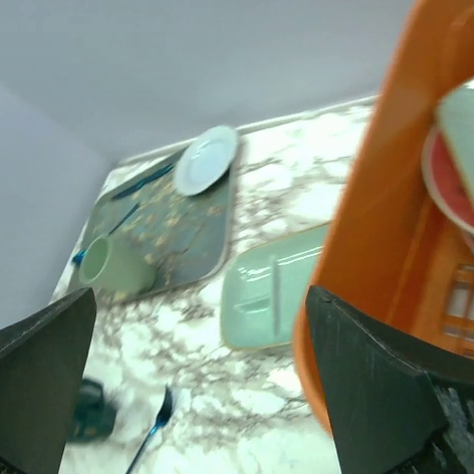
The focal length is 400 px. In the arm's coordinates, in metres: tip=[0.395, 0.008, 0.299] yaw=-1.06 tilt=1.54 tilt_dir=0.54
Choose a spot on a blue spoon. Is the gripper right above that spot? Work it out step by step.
Blue spoon: at (165, 412)
Spot straight below the gripper: (430, 429)
Gap right in the image ≈ -0.315 m
Gap up in the image ≈ 0.068 m
Image right, in the arm's axes = (cos(yaw), sin(yaw)) = (cos(-1.06), sin(-1.06)) = (0.489, -0.872)
Image up, in the arm's axes = (-sin(yaw), cos(yaw)) = (0.872, 0.489)
Move = gap right · image right + gap up · image up = -0.315 · (0.489, -0.872) + 0.068 · (0.872, 0.489) = (-0.095, 0.308) m
Target = tip + move = (0.395, 0.008) + (-0.095, 0.308) = (0.300, 0.316) m
Length of the move = √((-0.095)² + 0.308²) = 0.322 m
Lined up (within 0.02 m)? 0.322 ≥ 0.02, so no
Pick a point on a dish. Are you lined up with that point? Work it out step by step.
Dish: at (267, 278)
Spot straight below the gripper: (430, 429)
Gap right in the image ≈ -0.133 m
Gap up in the image ≈ 0.197 m
Image right, in the arm's axes = (cos(yaw), sin(yaw)) = (cos(-1.06), sin(-1.06)) = (0.489, -0.872)
Image up, in the arm's axes = (-sin(yaw), cos(yaw)) = (0.872, 0.489)
Move = gap right · image right + gap up · image up = -0.133 · (0.489, -0.872) + 0.197 · (0.872, 0.489) = (0.107, 0.212) m
Target = tip + move = (0.395, 0.008) + (0.107, 0.212) = (0.502, 0.220) m
Length of the move = √(0.107² + 0.212²) = 0.237 m
Lined up (within 0.02 m)? 0.237 ≥ 0.02, so no
